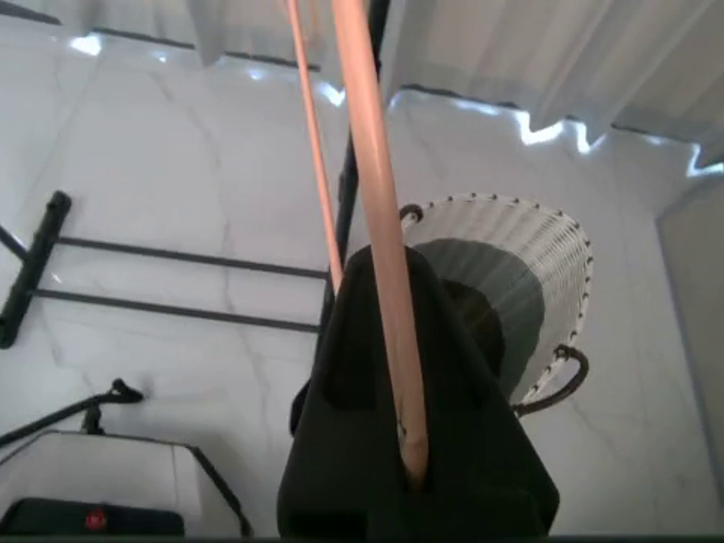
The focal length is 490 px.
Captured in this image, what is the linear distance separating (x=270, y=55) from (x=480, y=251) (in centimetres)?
94.1

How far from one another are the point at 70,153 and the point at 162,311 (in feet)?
1.77

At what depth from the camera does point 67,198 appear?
3.944 feet

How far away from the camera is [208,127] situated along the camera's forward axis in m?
1.37

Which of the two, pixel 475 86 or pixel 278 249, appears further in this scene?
pixel 475 86

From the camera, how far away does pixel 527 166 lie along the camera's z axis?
146.2 cm

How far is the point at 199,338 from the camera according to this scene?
1.12 metres

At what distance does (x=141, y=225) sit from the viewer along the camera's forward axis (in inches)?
47.94

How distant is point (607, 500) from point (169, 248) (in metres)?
1.17

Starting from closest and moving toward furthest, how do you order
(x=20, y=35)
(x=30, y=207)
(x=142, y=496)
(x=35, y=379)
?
(x=142, y=496)
(x=35, y=379)
(x=30, y=207)
(x=20, y=35)

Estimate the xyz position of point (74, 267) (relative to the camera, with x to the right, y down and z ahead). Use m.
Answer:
(-0.694, -0.009, 1.146)

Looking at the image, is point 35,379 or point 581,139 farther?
point 581,139

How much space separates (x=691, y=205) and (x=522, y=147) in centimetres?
48.3

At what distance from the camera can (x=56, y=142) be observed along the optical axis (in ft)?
4.21

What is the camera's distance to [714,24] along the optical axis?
1.21 meters

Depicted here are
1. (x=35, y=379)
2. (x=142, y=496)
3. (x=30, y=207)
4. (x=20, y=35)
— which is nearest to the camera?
(x=142, y=496)

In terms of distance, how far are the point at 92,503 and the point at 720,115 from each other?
6.009 feet

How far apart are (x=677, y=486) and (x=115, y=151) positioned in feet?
5.31

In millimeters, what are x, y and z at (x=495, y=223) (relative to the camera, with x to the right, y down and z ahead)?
(241, -86, 895)

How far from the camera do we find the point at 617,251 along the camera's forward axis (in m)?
1.39

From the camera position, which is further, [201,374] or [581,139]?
[581,139]

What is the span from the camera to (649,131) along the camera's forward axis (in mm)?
1553

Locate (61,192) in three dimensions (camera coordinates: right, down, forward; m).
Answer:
(-0.760, -0.200, 1.195)
